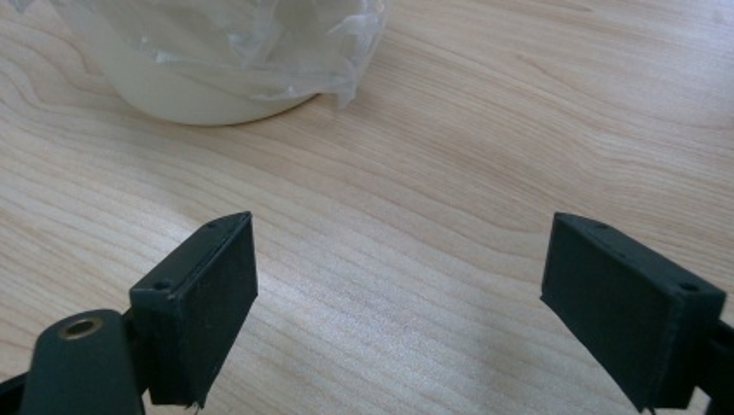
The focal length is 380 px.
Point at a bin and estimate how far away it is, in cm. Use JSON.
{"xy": [208, 59], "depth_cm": 13.0}
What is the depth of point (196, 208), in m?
0.147
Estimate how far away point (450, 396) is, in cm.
11.1
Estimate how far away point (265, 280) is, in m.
0.131
